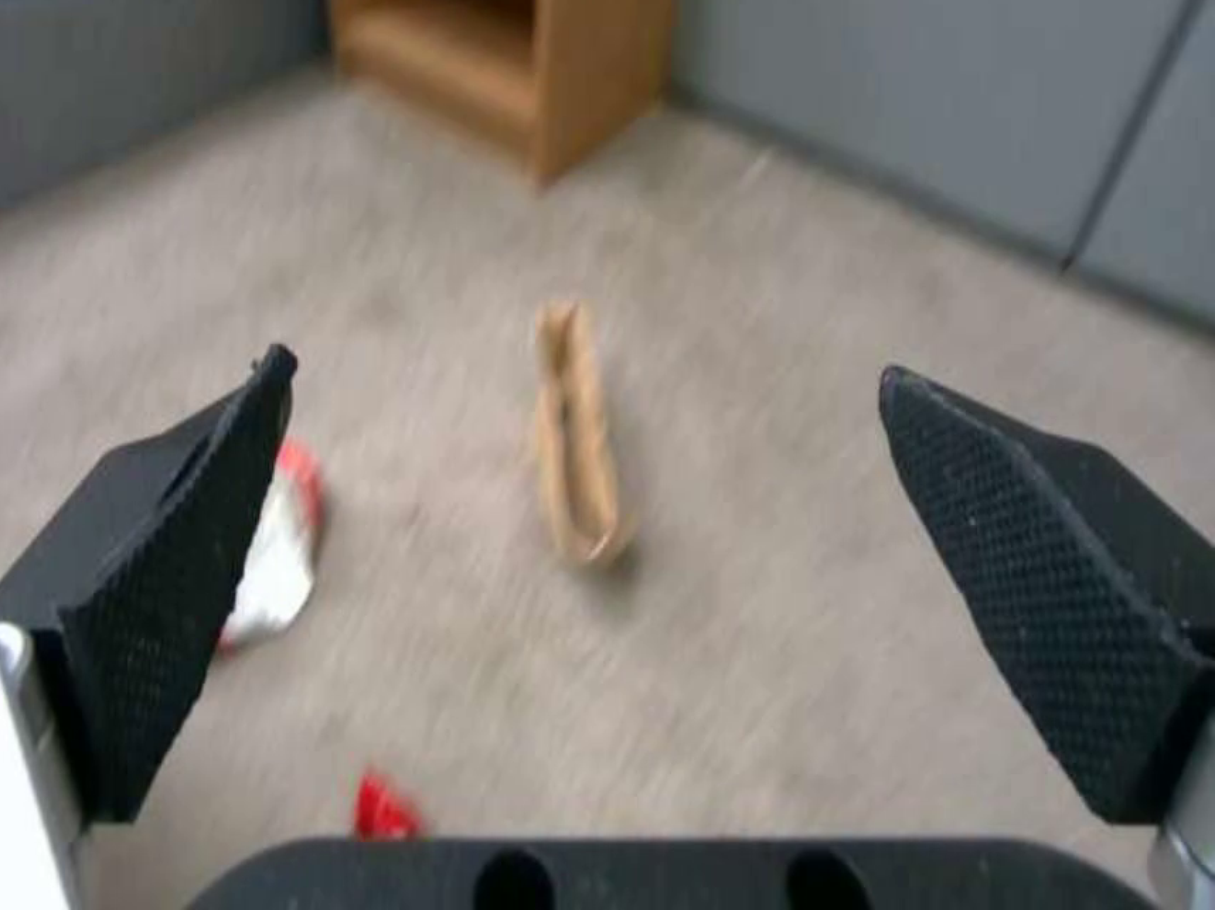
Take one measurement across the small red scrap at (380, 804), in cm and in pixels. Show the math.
True size ~ 3.5 cm
Endpoints: (354, 804), (414, 804)
Apparent size = 414 - 354 = 60 px
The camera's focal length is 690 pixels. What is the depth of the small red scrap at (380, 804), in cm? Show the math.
Distance from the camera = focal length * true size / apparent size = 690 * 3.5 / 60 = 40.2 cm
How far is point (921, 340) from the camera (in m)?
0.696
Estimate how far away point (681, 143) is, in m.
0.951
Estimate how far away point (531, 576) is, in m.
0.516
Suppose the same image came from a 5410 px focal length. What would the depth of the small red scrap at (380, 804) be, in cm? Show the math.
Distance from the camera = focal length * true size / apparent size = 5410 * 3.5 / 60 = 315.6 cm
